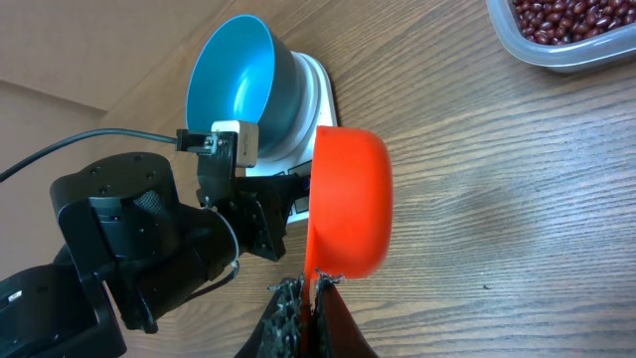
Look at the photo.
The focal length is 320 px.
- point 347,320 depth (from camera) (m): 0.07
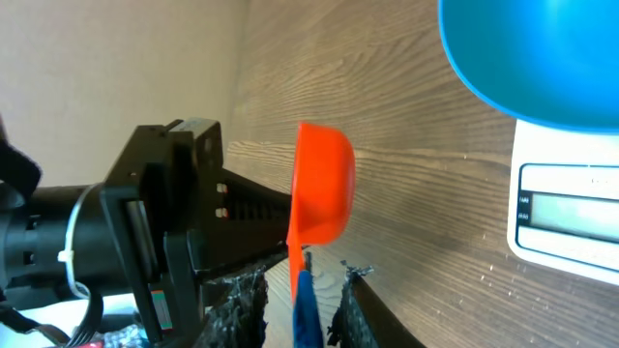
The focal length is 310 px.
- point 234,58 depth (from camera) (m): 0.80
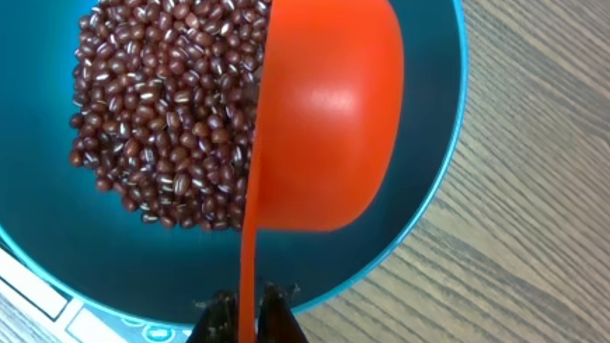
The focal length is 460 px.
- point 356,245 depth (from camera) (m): 0.16
